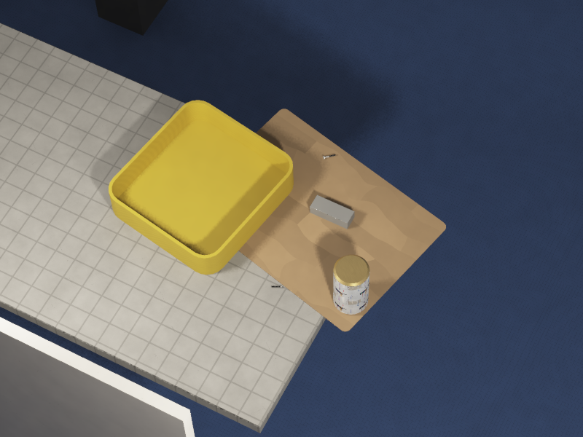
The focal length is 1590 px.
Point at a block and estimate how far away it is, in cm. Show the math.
Location: (331, 212)
Opposite edges: (312, 203), (351, 220)
Size in pixels = √((351 − 312)² + (220 − 203)²) = 43 px
Physical size ≈ 8.4 cm
Depth = focal length × physical size ÷ size in pixels = 1590 × 8.4 ÷ 43 = 310.6 cm
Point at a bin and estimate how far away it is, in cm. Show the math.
Location: (202, 186)
Opposite edges: (151, 241), (251, 130)
Size in pixels = √((251 − 151)² + (241 − 130)²) = 149 px
Physical size ≈ 29.3 cm
Depth = focal length × physical size ÷ size in pixels = 1590 × 29.3 ÷ 149 = 312.7 cm
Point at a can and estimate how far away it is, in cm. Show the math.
Location: (350, 284)
Opposite edges: (333, 284), (368, 284)
Size in pixels = 368 − 333 = 35 px
Physical size ≈ 6.4 cm
Depth = focal length × physical size ÷ size in pixels = 1590 × 6.4 ÷ 35 = 290.7 cm
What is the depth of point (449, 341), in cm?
398.3
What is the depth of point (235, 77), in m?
4.401
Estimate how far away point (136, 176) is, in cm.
312.6
